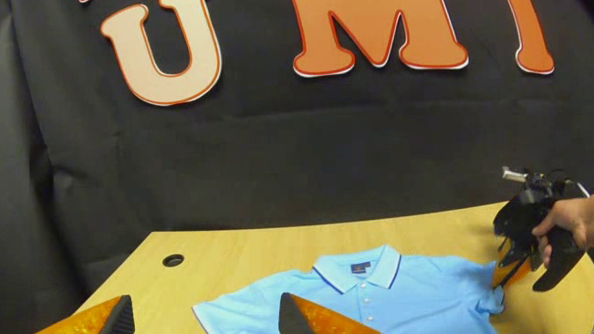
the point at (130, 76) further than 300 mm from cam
Yep
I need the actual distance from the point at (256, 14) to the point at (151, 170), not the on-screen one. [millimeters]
499 mm
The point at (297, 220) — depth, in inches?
28.6 in
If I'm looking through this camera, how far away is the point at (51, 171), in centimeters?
57.4 cm
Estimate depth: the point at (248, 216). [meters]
0.728 m
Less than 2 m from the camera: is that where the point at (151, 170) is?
Yep
